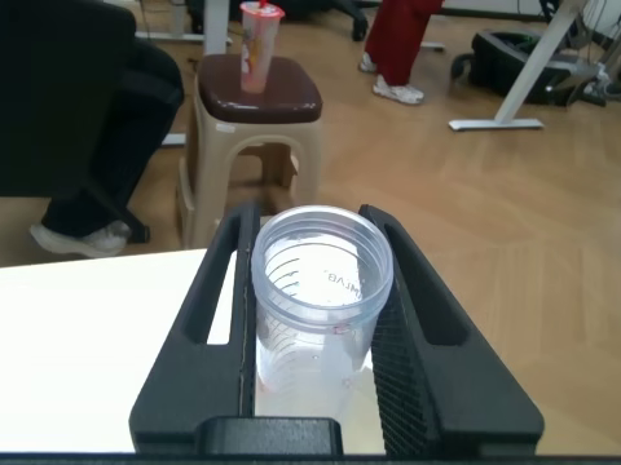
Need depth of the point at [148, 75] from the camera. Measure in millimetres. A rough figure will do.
912

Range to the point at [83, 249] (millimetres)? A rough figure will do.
1048

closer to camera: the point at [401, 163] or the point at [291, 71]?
point at [291, 71]

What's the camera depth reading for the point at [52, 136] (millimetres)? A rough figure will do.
645

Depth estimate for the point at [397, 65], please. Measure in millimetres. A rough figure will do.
2113

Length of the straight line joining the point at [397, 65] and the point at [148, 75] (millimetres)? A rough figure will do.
1512

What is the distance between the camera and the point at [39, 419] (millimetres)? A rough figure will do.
193

